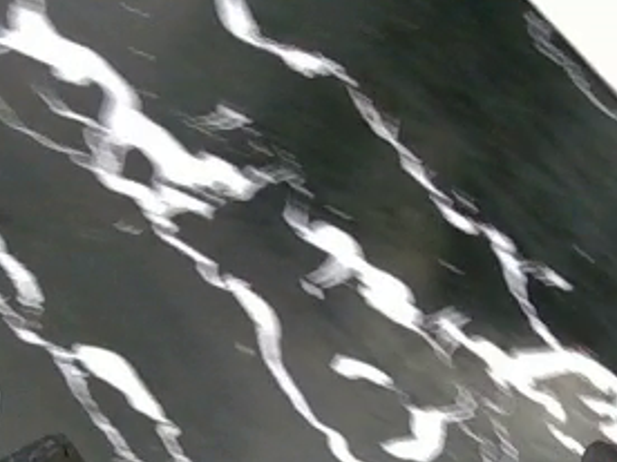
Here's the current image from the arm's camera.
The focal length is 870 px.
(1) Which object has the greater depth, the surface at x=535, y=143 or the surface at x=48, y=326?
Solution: The surface at x=48, y=326.
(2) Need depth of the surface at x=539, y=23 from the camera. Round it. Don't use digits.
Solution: Seventeen centimetres.
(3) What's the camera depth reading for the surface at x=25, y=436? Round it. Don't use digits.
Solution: Twenty-three centimetres.
